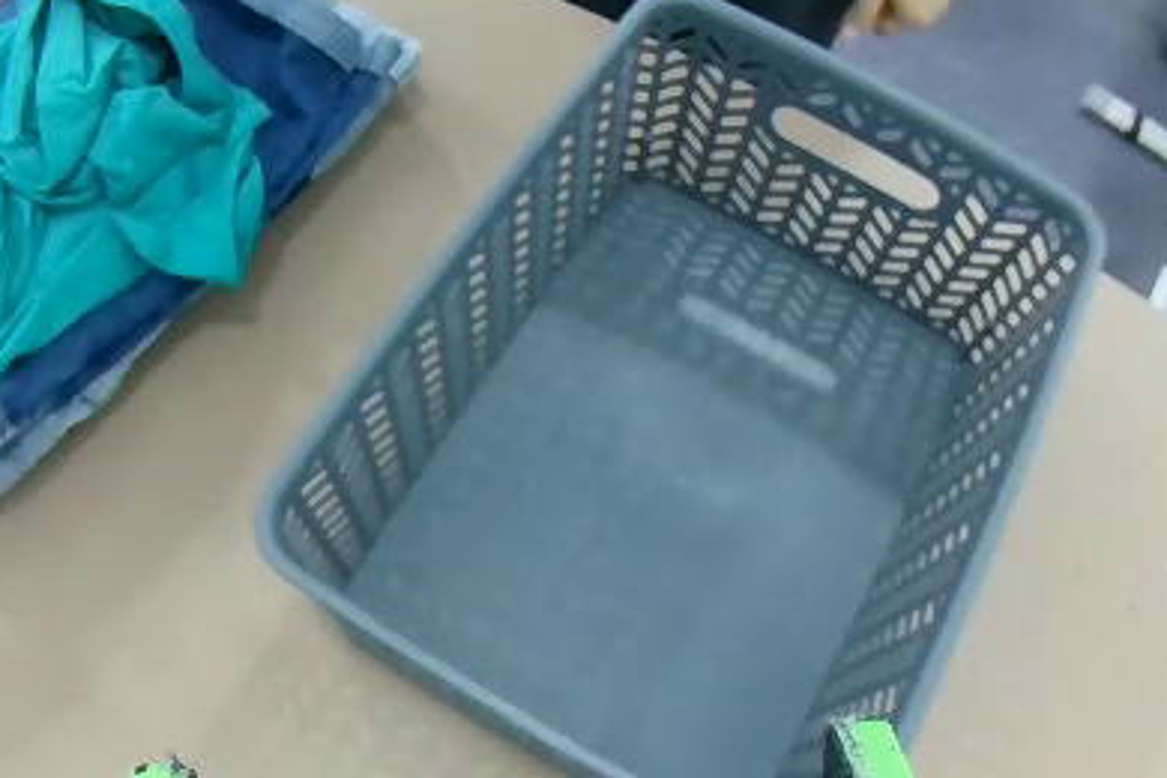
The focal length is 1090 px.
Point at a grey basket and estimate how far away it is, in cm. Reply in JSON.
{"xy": [662, 483], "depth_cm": 49.0}
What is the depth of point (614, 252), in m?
0.531
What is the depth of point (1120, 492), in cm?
51.5
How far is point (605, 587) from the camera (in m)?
0.471
